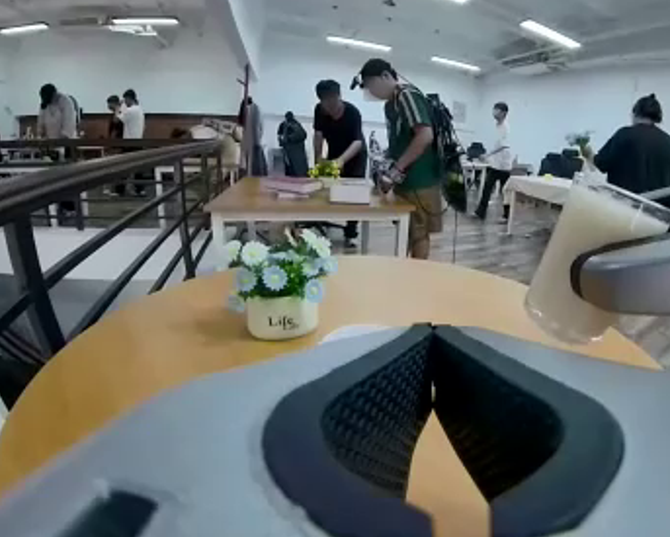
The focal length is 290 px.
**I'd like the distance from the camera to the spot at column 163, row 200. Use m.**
1.399

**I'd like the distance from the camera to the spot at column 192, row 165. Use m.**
2.887

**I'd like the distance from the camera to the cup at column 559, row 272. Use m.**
0.109

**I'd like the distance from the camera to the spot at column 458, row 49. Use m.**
4.651

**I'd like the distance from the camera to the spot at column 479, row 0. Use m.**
2.831

